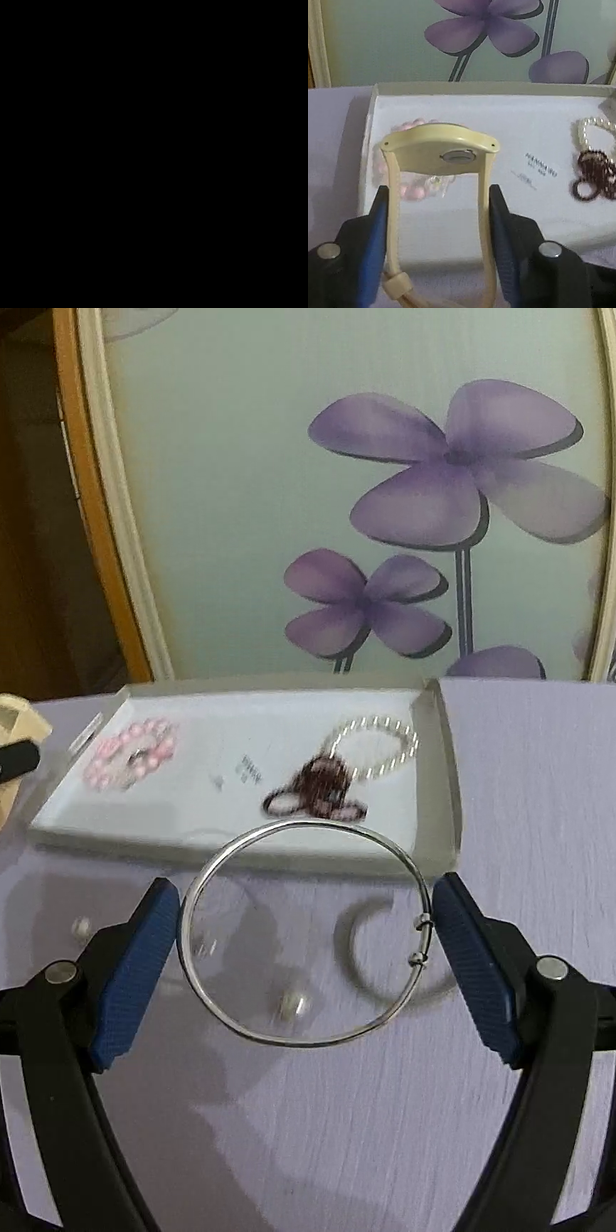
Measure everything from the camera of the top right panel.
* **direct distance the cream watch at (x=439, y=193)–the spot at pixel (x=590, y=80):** 74.6 cm.
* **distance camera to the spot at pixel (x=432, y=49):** 66.0 cm.
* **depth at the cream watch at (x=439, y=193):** 23.5 cm.
